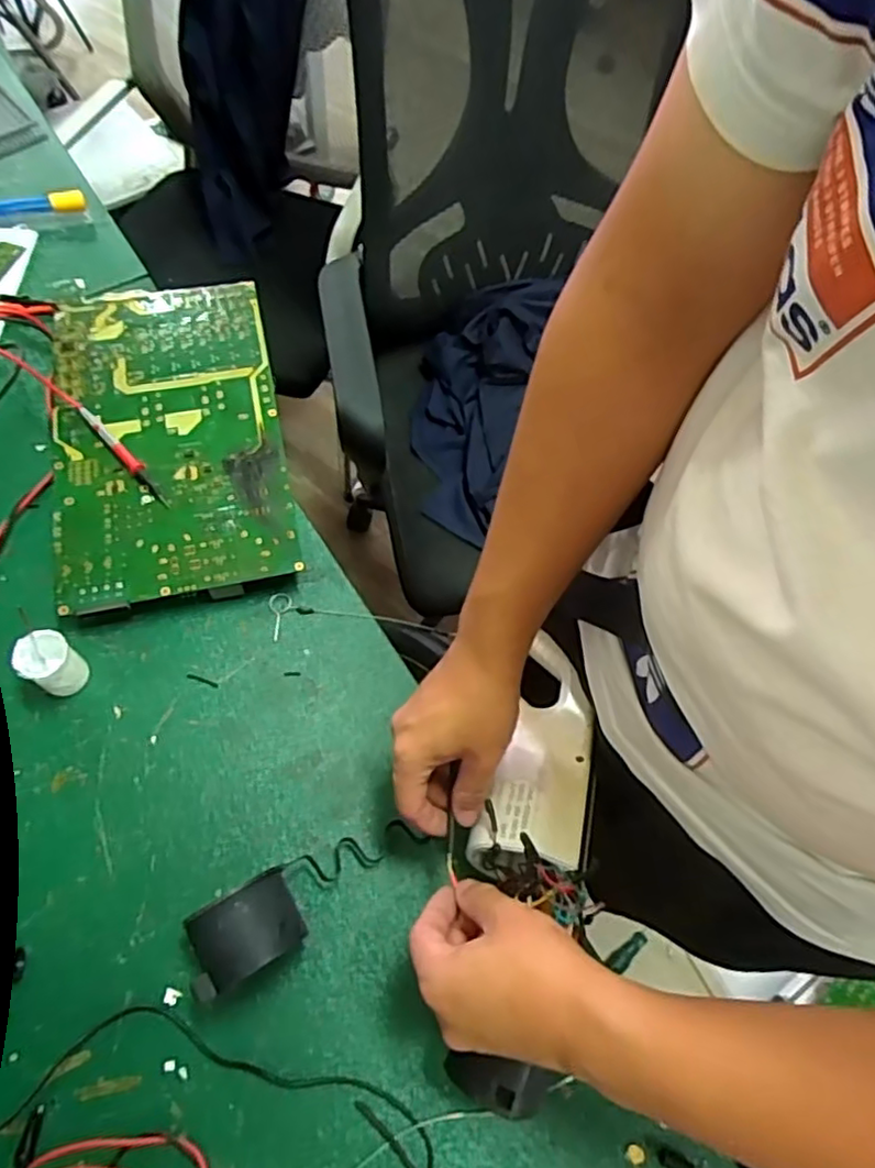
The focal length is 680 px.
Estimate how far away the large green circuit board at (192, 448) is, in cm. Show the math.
Opposite edges: (175, 289), (175, 597)
Physical size ≈ 28.7 cm
Size in pixels = 597 - 289 = 308 px
Distance from the camera = focal length · physical size / size in pixels = 680 · 28.7 / 308 = 63.4 cm
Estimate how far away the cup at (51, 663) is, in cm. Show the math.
Opposite edges: (11, 665), (88, 665)
Physical size ≈ 6.0 cm
Size in pixels = 88 - 11 = 77 px
Distance from the camera = focal length · physical size / size in pixels = 680 · 6.0 / 77 = 53.0 cm
